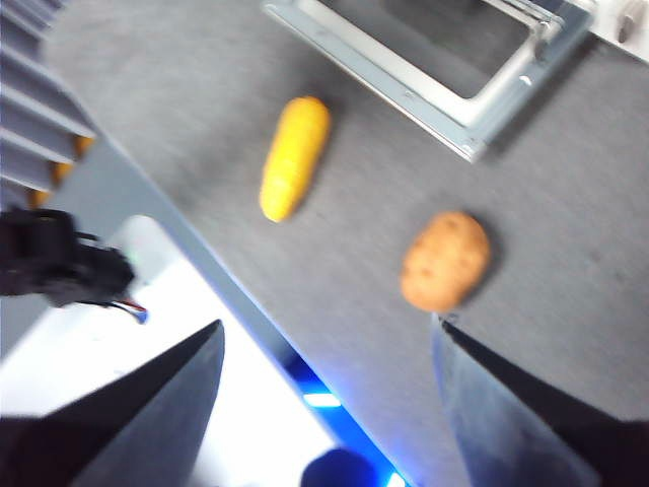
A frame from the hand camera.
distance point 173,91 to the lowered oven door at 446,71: 334mm
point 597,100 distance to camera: 419mm
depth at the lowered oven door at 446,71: 472mm
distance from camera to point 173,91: 577mm
